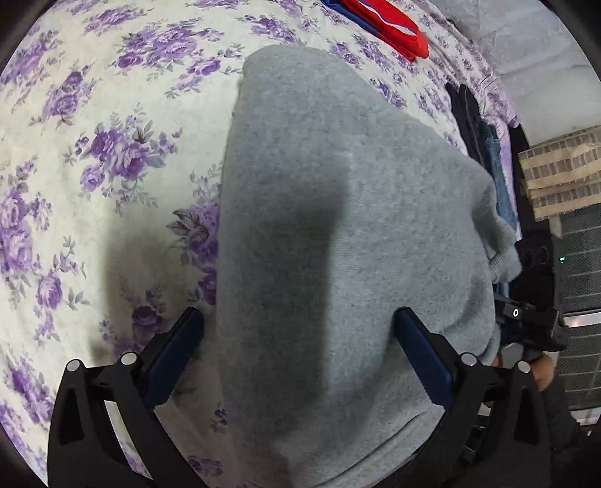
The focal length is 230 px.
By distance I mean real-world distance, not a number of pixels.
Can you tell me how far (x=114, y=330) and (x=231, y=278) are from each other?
0.221 ft

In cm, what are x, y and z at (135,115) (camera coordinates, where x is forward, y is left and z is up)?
(9.2, 9.4, 7.5)

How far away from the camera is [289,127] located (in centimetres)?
9.7

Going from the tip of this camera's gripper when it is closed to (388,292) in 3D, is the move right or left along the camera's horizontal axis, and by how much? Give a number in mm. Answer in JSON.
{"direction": "right", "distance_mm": 49}

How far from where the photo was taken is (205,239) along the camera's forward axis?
0.339 feet

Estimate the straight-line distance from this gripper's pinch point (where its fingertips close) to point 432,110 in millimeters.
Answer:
375

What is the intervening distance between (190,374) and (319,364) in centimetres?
6.4

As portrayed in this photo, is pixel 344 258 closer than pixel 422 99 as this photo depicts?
Yes

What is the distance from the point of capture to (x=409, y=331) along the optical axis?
0.10 meters

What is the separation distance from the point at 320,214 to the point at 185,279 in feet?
0.23

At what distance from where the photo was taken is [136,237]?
90 millimetres

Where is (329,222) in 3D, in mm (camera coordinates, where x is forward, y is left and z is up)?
(103, -14, 11)

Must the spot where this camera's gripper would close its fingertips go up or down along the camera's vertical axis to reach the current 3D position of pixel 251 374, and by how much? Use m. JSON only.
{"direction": "down", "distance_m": 0.022}

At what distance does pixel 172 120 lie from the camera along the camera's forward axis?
10.1cm

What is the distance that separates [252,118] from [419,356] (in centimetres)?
13.1

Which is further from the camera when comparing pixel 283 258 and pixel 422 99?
pixel 422 99

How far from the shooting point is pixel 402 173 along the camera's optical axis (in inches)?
4.77

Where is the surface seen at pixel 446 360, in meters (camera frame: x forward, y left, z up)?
(0.064, -0.054, -0.042)

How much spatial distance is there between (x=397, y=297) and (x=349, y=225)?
50 millimetres

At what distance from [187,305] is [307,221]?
67 mm

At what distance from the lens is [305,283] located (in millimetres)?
97

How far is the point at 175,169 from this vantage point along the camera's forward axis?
0.332 feet

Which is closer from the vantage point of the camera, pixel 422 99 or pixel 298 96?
pixel 298 96

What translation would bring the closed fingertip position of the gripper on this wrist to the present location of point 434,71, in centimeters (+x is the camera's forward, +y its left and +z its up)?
(23.0, -32.8, 45.5)

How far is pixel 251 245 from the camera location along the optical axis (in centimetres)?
9.3
